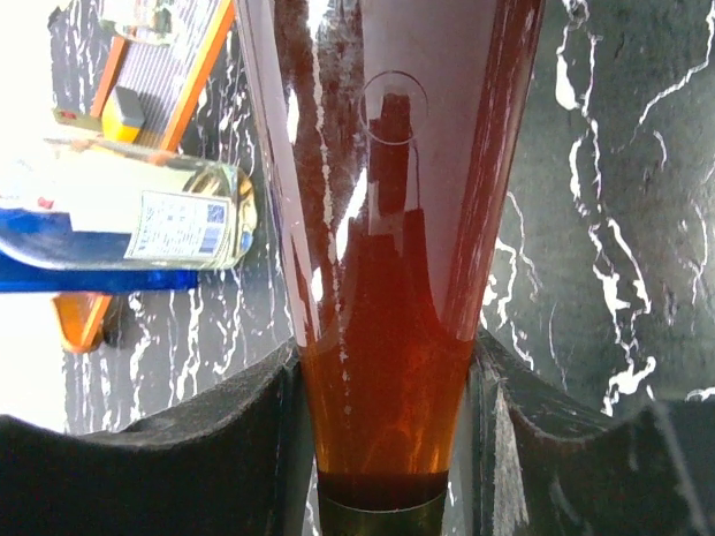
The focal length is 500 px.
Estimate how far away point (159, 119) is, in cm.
47.7
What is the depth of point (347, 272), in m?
0.097
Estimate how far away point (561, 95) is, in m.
0.238
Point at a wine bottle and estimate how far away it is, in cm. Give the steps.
Location: (77, 203)
Endpoints: (93, 140), (93, 269)
Apparent size = 269 - 140 = 129 px
Actual size ≈ 8.4 cm
Distance from the camera = focal length × actual size / apparent size = 500 × 8.4 / 129 = 32.6 cm
